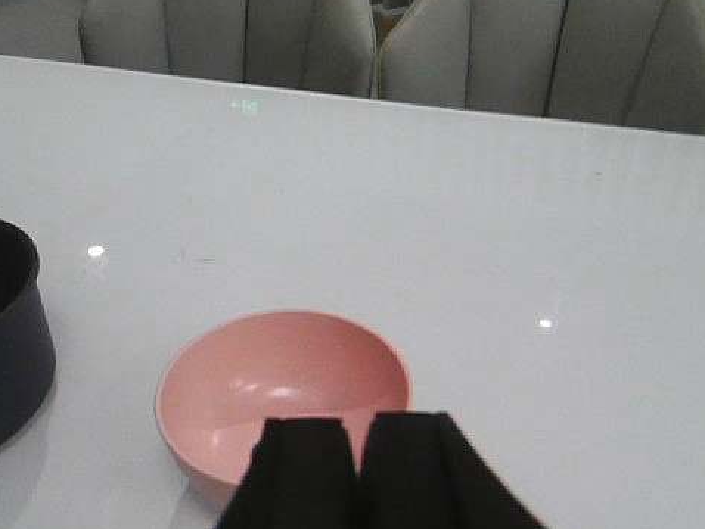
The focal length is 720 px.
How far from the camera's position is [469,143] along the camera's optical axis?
2.606 ft

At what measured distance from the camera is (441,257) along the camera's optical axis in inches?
23.59

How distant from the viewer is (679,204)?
68.1 centimetres

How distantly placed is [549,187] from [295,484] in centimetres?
65.3

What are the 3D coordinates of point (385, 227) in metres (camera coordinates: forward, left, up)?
(0.639, -0.029, 0.032)

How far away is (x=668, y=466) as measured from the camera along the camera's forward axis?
16.46 inches

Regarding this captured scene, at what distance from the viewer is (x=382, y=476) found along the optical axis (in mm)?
97

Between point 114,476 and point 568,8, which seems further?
point 568,8

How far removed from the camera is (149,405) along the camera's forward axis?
44.8 cm

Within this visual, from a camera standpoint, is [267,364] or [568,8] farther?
[568,8]

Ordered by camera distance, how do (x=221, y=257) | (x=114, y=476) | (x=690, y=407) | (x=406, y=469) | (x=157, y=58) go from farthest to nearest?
(x=157, y=58)
(x=221, y=257)
(x=690, y=407)
(x=114, y=476)
(x=406, y=469)

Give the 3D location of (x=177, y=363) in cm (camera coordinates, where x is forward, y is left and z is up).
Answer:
(39.4, 9.5, -5.4)

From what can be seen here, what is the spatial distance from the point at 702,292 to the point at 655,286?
3.4cm

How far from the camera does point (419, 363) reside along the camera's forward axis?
0.49 meters

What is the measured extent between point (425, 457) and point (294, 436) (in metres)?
0.02

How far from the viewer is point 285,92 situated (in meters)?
0.92

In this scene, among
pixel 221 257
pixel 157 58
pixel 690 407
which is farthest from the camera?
pixel 157 58

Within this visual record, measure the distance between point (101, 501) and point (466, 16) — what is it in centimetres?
90.2

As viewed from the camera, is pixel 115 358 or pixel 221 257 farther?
pixel 221 257

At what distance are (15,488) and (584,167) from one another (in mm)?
589

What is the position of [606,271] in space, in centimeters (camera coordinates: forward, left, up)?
(58.4, -20.3, -0.6)

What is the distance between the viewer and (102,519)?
1.241 feet

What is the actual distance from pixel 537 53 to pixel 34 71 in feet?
2.33
